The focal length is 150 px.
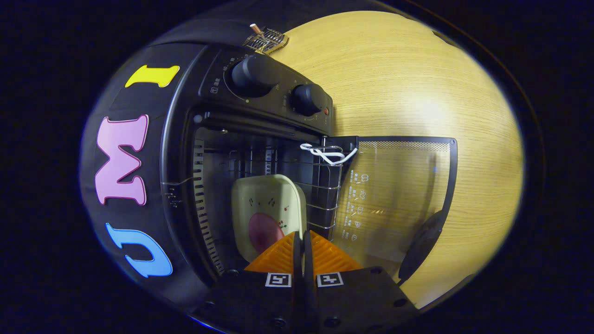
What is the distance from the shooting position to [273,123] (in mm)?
116

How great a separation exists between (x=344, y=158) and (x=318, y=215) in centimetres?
8.4

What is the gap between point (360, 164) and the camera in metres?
0.18

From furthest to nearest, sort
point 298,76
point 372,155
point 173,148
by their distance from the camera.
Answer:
point 372,155
point 298,76
point 173,148

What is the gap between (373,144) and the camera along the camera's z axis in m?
0.17

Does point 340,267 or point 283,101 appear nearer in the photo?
point 340,267

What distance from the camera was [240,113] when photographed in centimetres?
9.1

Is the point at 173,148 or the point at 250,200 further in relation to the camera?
the point at 250,200

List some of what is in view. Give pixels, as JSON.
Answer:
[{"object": "toaster oven", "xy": [195, 138]}]

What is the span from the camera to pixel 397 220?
0.15 metres

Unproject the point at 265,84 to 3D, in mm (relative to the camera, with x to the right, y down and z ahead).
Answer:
(-24, -68, 83)

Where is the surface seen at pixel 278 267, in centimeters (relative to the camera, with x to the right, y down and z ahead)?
(-1.5, 7.1, 8.1)

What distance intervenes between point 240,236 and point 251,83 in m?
0.22

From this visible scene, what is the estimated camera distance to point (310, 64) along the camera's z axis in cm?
22.3

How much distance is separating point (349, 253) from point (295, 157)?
0.18m

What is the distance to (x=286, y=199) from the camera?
6.43 inches

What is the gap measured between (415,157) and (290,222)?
166 mm

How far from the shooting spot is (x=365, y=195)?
175 millimetres
